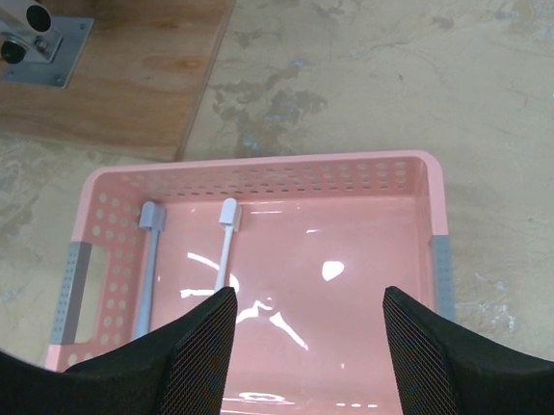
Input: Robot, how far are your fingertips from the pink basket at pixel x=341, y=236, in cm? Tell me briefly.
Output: The distance separating the pink basket at pixel x=341, y=236 from the fingertips is 23.8 cm.
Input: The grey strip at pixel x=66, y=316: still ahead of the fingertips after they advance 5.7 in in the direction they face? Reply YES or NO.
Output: NO.
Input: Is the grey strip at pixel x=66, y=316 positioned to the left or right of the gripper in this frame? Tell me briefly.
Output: The grey strip at pixel x=66, y=316 lies to the gripper's left.
